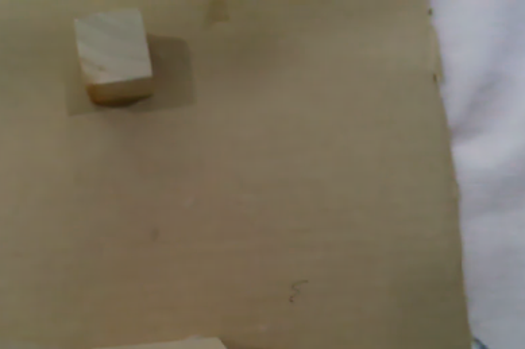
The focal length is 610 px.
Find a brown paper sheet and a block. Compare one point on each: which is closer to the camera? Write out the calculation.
Brown paper sheet: pixel (230, 210), depth ≈ 29.0 cm
Block: pixel (109, 31), depth ≈ 26.0 cm
Comparison: 26.0 < 29.0
Closer: block
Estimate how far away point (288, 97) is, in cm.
29.3
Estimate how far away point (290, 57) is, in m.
0.29
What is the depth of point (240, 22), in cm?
29.4
